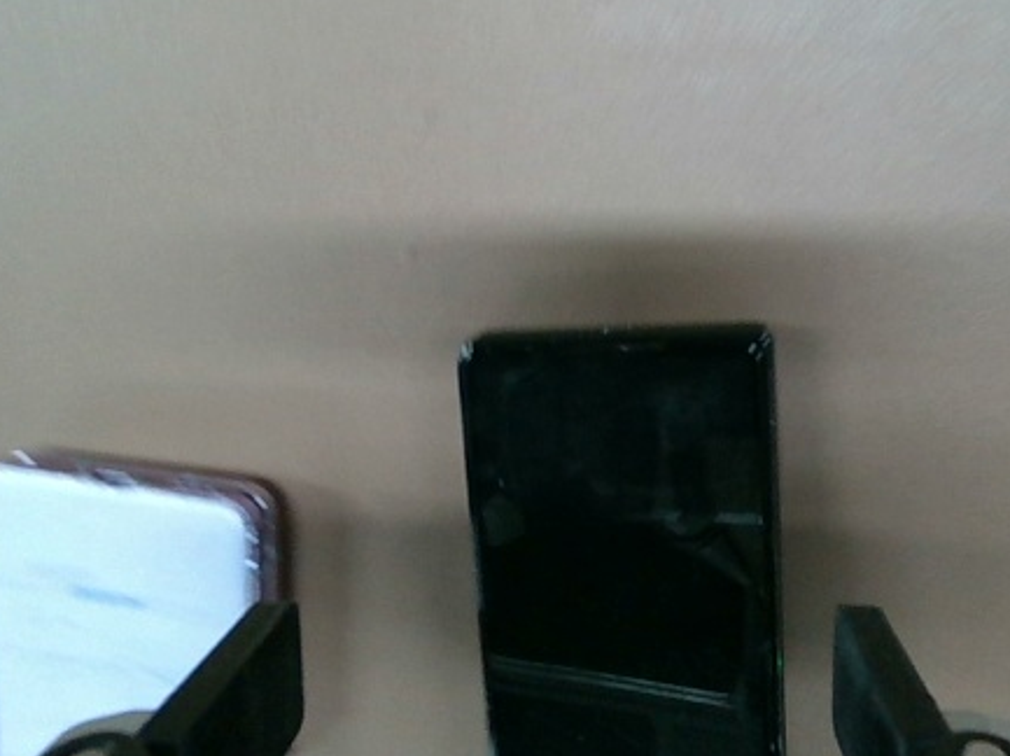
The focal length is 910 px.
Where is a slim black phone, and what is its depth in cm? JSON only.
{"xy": [619, 568], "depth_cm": 19.3}
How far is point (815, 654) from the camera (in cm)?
21.3
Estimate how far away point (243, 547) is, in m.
0.213
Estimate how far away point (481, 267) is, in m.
0.208
